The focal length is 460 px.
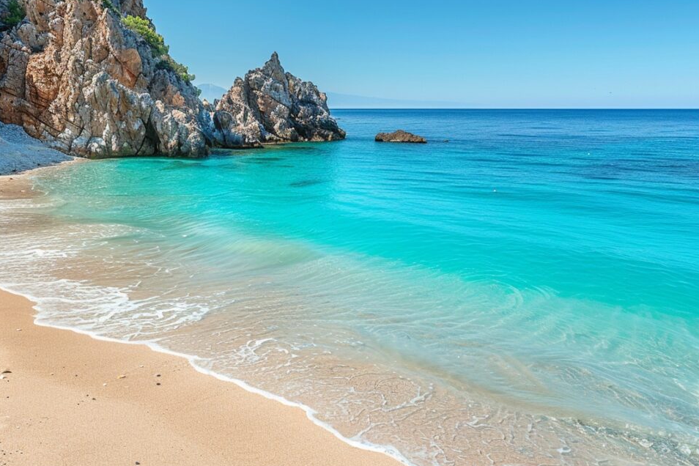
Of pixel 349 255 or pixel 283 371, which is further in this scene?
pixel 349 255

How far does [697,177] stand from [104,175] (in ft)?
113

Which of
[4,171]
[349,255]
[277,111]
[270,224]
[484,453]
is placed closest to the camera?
[484,453]

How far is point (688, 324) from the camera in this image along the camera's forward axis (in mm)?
9025

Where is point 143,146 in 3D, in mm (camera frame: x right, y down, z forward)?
(-16388, -6833, 35178)

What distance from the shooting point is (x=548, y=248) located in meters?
13.6

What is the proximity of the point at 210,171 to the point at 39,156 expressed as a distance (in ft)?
36.1

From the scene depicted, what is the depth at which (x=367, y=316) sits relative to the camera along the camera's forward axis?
8.46 m

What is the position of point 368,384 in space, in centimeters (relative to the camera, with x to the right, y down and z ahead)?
(23, 200, 611)

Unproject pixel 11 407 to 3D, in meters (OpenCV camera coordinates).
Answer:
(-3.50, 1.80, 4.54)

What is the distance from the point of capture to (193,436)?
15.2ft

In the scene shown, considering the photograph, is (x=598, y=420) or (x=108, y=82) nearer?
(x=598, y=420)

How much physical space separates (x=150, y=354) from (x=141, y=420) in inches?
68.2

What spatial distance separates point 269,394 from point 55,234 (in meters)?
10.4

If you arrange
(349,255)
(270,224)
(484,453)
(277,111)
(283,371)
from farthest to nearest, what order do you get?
(277,111), (270,224), (349,255), (283,371), (484,453)

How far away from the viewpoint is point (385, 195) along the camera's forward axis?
22.7 meters

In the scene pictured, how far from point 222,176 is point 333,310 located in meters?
21.6

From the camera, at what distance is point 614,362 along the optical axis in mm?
7414

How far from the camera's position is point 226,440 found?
462 cm

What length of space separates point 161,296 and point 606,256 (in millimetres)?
11483

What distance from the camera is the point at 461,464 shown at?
4676 millimetres

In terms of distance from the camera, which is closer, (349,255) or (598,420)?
(598,420)

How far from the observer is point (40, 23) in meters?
34.8
